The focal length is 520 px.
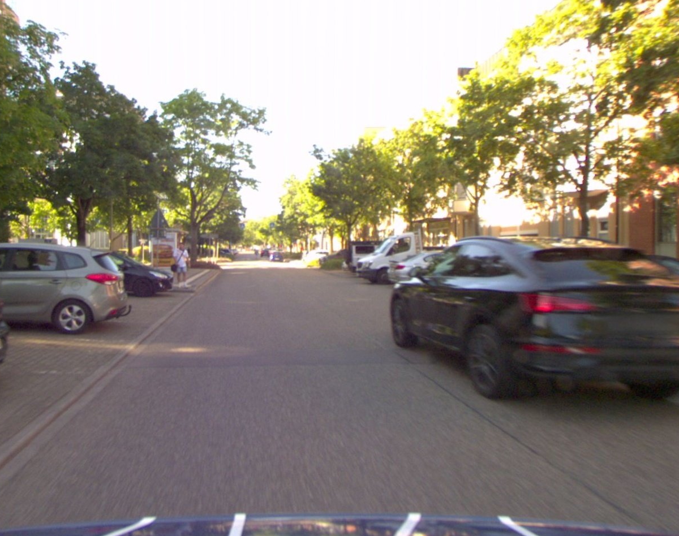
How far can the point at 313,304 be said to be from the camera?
14.5 m

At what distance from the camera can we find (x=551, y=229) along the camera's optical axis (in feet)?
111

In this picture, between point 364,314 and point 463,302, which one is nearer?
point 463,302

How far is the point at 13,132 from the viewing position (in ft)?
39.8

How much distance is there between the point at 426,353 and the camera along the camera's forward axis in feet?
23.7

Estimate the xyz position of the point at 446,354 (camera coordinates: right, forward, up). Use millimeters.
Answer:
(1486, 8325, -1308)

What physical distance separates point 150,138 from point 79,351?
17501 mm

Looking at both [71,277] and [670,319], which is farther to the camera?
[71,277]

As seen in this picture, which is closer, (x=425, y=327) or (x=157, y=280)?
(x=425, y=327)

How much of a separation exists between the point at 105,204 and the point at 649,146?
96.5ft

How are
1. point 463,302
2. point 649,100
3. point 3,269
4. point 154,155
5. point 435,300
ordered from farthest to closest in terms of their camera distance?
point 154,155, point 649,100, point 3,269, point 435,300, point 463,302

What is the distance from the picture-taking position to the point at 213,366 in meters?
7.22

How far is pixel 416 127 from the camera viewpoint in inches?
1628

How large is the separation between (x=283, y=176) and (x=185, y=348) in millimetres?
69434

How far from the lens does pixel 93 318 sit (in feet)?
29.6

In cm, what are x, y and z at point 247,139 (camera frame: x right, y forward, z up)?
(-712, 3726, 951)

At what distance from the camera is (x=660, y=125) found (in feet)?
69.7

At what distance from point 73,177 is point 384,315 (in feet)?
53.1

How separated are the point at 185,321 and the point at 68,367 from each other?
15.7 ft

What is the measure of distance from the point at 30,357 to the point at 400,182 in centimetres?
3442

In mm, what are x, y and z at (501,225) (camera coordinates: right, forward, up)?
(10922, 39826, 3039)

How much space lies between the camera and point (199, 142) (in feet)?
115

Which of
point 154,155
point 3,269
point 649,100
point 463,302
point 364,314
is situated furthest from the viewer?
point 154,155
